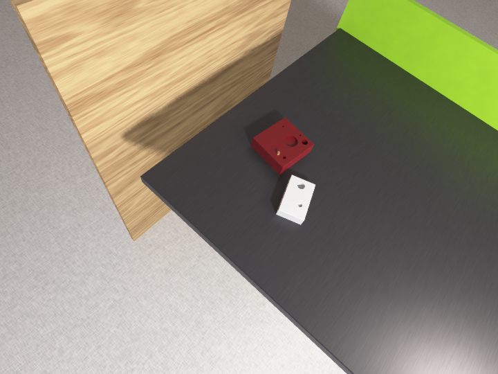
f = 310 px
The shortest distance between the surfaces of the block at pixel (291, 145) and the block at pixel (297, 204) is 24 millimeters.
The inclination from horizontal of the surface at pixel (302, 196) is 0 deg.
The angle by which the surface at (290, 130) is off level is 0 deg.
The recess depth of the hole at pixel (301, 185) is 11 millimeters.
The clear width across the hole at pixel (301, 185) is 18 millimeters.
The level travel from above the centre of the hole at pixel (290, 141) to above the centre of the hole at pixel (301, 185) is 120 millimeters.
